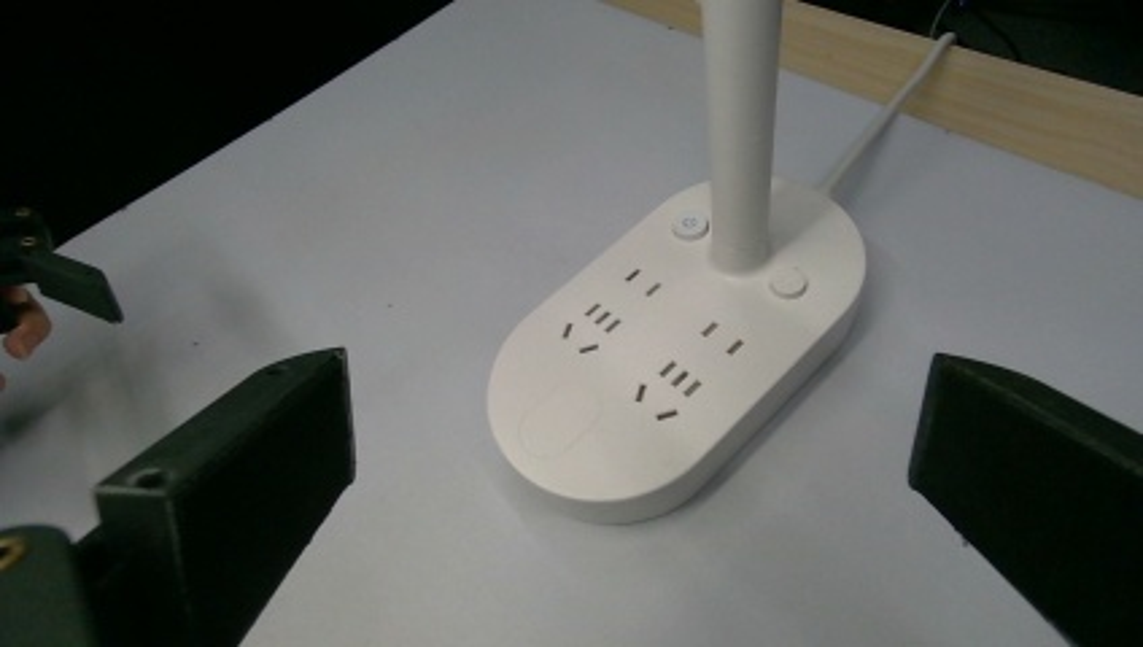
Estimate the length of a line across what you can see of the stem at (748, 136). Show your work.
Physical size ~ 2.0 cm
Edge pixels: (710, 136), (772, 136)
Size in pixels = 772 - 710 = 62 px
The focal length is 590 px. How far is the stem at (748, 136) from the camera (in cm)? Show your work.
Distance = focal length * physical size / size in pixels = 590 * 2.0 / 62 = 19.0 cm
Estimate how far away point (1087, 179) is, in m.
0.266
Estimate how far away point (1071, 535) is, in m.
0.068
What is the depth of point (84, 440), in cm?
32.2
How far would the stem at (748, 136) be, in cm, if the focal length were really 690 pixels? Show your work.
Distance = focal length * physical size / size in pixels = 690 * 2.0 / 62 = 22.3 cm
